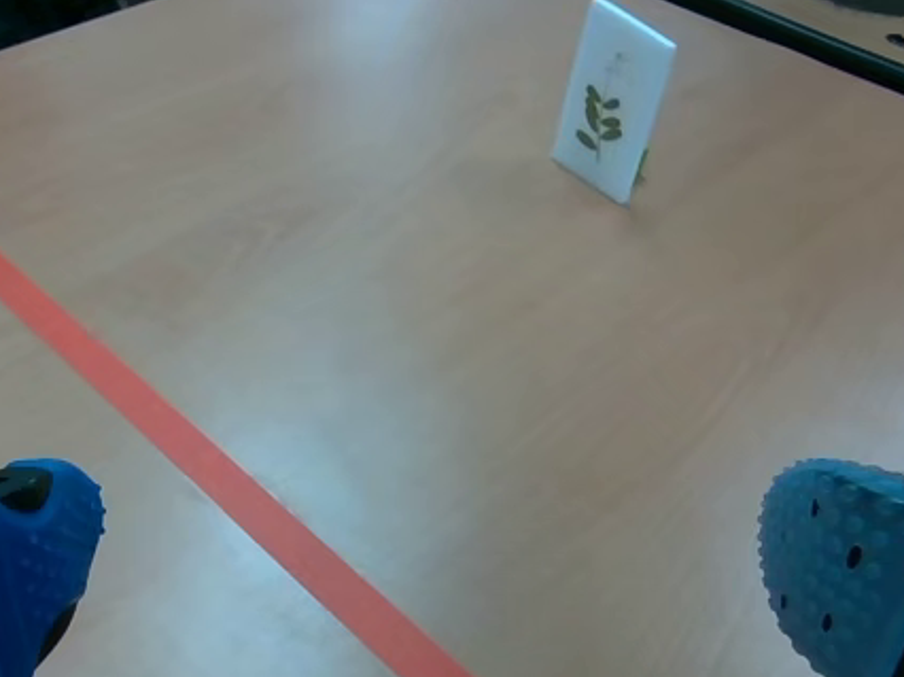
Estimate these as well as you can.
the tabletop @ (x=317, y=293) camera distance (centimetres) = 43.0
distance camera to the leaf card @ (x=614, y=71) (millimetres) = 458
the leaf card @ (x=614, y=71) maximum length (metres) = 0.091
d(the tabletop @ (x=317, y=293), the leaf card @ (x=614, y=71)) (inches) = 8.3
